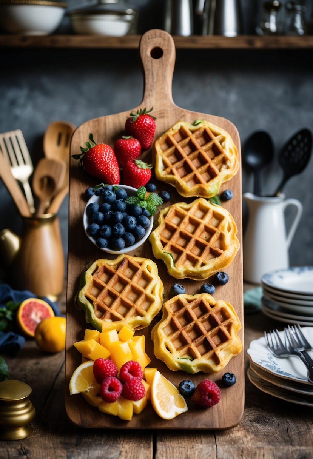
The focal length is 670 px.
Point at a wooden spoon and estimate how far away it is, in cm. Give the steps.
Position in the image: (48, 180)
Edge pixels: (37, 214), (54, 159)
Span in the image = √((54 − 37)² + (214 − 159)²) = 58 px
Actual span ≈ 10.4 cm
Depth = focal length × actual span / span in the image = 670 × 10.4 / 58 = 120.1 cm
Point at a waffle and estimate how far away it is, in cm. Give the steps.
Position in the image: (195, 239)
Edge pixels: (151, 242), (236, 236)
Span in the image = √((236 − 151)² + (242 − 236)²) = 85 px
Actual span ≈ 11.1 cm
Depth = focal length × actual span / span in the image = 670 × 11.1 / 85 = 87.5 cm
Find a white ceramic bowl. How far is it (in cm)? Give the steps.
Position in the image: (125, 248)
Edge pixels: (89, 199), (139, 245)
Span in the image = √((139 − 89)² + (245 − 199)²) = 68 px
Actual span ≈ 8.8 cm
Depth = focal length × actual span / span in the image = 670 × 8.8 / 68 = 86.7 cm
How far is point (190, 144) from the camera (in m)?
0.909
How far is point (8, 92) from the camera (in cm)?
128.4
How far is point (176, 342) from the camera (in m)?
0.846
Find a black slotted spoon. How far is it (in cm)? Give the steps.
Position in the image: (294, 156)
Edge pixels: (276, 195), (307, 129)
Span in the image = √((307 − 276)² + (195 − 129)²) = 73 px
Actual span ≈ 14.1 cm
Depth = focal length × actual span / span in the image = 670 × 14.1 / 73 = 129.4 cm
